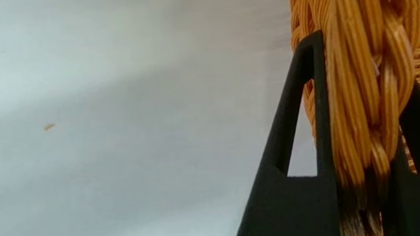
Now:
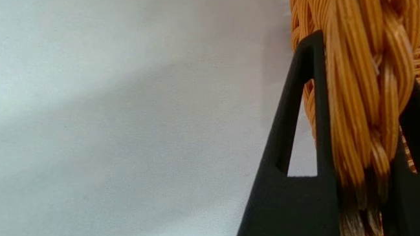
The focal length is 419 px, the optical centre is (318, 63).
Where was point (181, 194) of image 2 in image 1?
[225, 173]
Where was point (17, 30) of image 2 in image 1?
[111, 15]
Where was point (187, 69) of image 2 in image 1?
[241, 59]
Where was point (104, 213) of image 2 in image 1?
[160, 185]
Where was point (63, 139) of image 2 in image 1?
[135, 114]
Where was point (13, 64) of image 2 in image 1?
[104, 44]
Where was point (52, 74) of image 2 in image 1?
[133, 55]
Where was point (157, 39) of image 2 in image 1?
[220, 30]
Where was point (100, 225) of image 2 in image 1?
[156, 197]
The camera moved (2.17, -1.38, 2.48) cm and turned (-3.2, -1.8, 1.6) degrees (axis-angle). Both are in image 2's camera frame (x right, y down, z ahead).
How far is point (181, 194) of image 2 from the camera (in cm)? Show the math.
Same point in image 1: (225, 173)
Lens distortion: small
Corrected for the turn = (225, 173) rotated by (3.2, 1.8, -1.6) degrees = (243, 150)
Shift in x = 243 − 181 = 62 px
Pixels from centre = 243 − 318 = -75 px
Depth = (focal length × move right − pixels from centre × move ahead) ÷ shift = (419 × 2.17 − (-75) × 2.48) ÷ 62 = (909.23 − (-186)) ÷ 62 = 1095.23 ÷ 62 = 17.7 cm
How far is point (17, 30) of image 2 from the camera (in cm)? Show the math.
Same point in image 1: (111, 15)
Lens distortion: small
Corrected for the turn = (111, 15) rotated by (3.2, 1.8, -1.6) degrees = (124, -2)
Shift in x = 124 − 17 = 107 px
Pixels from centre = 124 − 318 = -194 px
Depth = (focal length × move right − pixels from centre × move ahead) ÷ shift = (419 × 2.17 − (-194) × 2.48) ÷ 107 = (909.23 − (-481.12)) ÷ 107 = 1390.35 ÷ 107 = 13.0 cm
